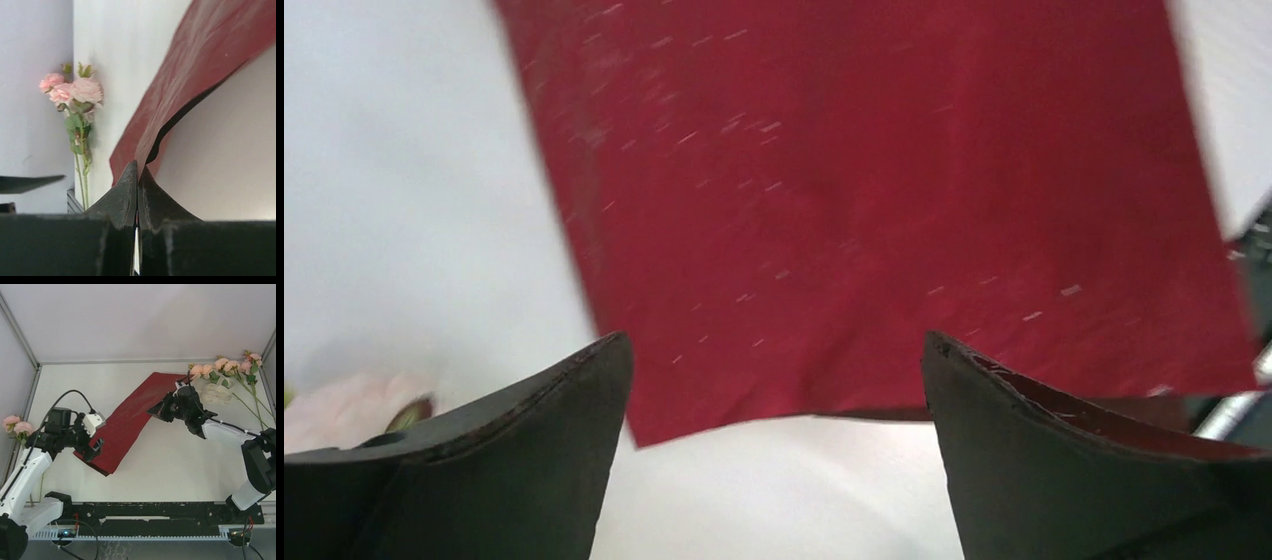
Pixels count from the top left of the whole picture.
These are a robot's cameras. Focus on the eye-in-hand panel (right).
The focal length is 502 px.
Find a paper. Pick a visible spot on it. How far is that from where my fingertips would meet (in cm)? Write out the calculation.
Where the fingertips would meet: at (774, 342), depth ≈ 14.9 cm
Paper: at (866, 198), depth ≈ 26.8 cm
Forward = object depth − fingertip depth = 26.8 − 14.9 = 11.9 cm
Right of the fingertips ≈ 4.8 cm
Down from the fingertips ≈ -6.2 cm
Straight-line distance = √(forward² + right² + down²) = √(11.9² + 4.8² + (-6.2)²) = 14.3 cm
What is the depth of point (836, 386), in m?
0.279
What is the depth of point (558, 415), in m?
0.097
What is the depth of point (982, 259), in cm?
26.9
